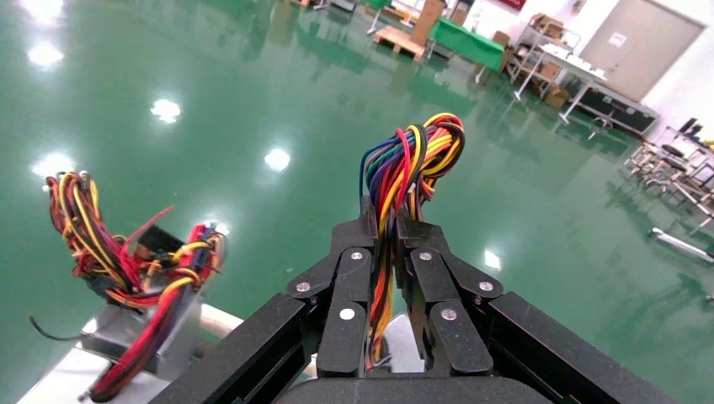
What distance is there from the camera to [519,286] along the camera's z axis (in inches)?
90.17

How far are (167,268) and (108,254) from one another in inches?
1.77

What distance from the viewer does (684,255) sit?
3.509 meters

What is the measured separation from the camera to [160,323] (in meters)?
0.270

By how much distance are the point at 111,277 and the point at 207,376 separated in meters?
0.276

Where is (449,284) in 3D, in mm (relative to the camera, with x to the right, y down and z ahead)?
(25, 22, 100)

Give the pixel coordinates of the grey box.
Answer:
(403,345)

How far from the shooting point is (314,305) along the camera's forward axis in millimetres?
100

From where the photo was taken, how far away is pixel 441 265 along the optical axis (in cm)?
10.9

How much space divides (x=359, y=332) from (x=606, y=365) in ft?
0.170

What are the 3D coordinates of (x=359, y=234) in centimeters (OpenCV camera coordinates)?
(0.0, 1.0, 12.9)

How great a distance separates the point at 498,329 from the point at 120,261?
0.986ft

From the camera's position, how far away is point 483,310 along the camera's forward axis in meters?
0.097

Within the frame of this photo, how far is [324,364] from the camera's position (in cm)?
7.5

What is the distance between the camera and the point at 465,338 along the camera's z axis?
8.1 centimetres
